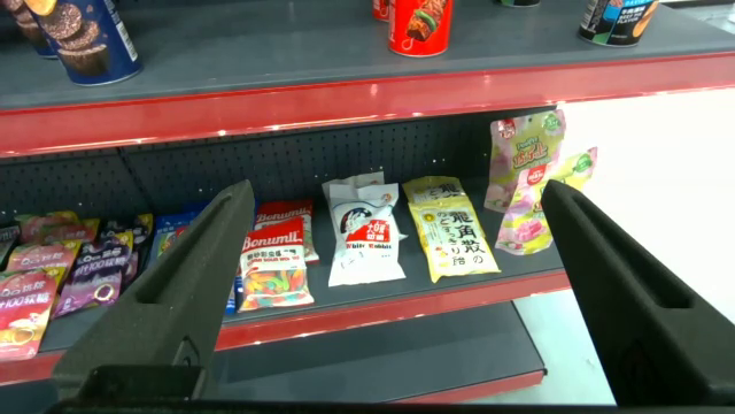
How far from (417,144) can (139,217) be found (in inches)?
24.65

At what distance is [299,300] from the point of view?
0.67 metres

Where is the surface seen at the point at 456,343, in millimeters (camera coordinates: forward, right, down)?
(1105, 268, 405)

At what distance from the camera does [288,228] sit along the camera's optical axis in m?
0.76

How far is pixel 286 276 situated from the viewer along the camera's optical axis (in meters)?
0.69

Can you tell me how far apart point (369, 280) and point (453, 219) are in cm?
24.0

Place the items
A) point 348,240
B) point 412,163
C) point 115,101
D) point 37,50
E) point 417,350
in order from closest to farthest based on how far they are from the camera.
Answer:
point 115,101 → point 37,50 → point 348,240 → point 412,163 → point 417,350

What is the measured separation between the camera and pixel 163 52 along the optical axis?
0.42 m

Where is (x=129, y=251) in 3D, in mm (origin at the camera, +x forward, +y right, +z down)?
(740, -467, 90)

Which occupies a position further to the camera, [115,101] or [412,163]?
[412,163]

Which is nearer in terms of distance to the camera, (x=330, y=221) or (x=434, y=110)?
(x=434, y=110)

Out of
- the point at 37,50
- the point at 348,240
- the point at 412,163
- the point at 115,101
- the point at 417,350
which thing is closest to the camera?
the point at 115,101

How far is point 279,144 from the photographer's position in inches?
31.14

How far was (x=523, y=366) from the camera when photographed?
1.06 m

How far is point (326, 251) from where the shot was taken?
0.77m

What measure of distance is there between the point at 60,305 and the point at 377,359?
0.74 meters

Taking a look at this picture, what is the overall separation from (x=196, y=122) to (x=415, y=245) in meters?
0.52

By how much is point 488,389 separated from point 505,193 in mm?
595

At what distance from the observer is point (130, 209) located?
830mm

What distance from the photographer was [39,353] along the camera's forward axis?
621 millimetres

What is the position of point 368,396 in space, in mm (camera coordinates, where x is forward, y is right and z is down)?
(980, 7, 498)

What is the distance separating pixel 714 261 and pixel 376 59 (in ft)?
4.85

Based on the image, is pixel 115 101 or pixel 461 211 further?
pixel 461 211
